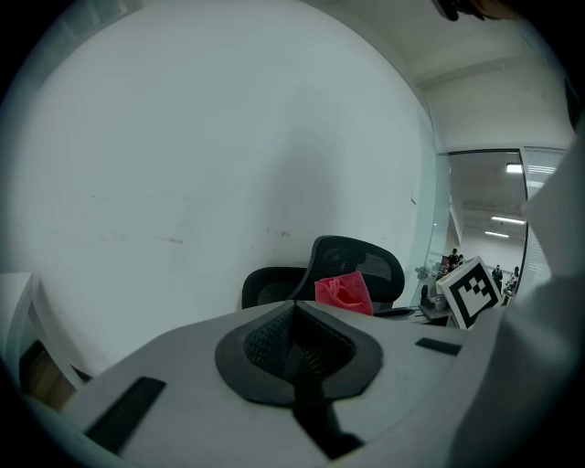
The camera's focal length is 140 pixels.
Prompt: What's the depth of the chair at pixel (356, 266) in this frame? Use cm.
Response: 34.4 cm

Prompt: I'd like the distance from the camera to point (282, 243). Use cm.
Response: 38.3 cm

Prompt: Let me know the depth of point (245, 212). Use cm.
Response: 33.4 cm

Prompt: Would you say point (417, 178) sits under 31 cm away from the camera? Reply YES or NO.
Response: NO

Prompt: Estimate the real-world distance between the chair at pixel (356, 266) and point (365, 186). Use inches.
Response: 13.0 in

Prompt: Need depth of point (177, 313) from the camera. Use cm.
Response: 28.0 cm

